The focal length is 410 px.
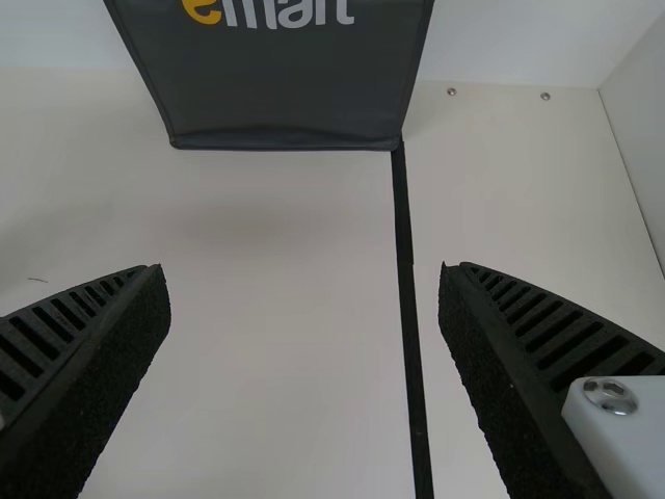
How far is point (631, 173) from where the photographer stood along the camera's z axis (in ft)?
1.772

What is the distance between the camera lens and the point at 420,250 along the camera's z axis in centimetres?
48.1

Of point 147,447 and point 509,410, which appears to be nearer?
point 509,410

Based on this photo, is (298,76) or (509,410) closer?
(509,410)

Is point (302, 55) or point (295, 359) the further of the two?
point (295, 359)

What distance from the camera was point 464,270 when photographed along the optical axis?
0.351ft

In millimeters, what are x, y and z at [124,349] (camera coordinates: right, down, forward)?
(-46, 22, 90)

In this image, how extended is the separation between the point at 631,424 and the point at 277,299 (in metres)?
0.404

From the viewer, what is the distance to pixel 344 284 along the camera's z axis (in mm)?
458

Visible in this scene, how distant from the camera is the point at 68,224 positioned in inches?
18.68

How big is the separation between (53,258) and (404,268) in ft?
1.305

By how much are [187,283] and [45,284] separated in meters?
0.156

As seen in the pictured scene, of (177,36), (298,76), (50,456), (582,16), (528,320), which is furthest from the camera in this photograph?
(582,16)

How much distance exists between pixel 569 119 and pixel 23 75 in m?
0.778

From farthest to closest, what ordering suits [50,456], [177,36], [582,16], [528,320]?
[582,16] > [177,36] > [528,320] > [50,456]

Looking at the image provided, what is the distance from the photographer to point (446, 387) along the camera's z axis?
41.6cm

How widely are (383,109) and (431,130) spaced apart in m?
0.112

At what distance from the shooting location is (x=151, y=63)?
0.412 meters

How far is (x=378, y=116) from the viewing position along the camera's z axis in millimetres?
489

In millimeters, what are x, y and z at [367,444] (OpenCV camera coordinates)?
(33, 187, 390)

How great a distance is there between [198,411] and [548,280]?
16.05 inches

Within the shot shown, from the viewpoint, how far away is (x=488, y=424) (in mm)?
83

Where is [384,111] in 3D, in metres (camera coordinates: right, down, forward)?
(0.061, -0.162, 0.480)
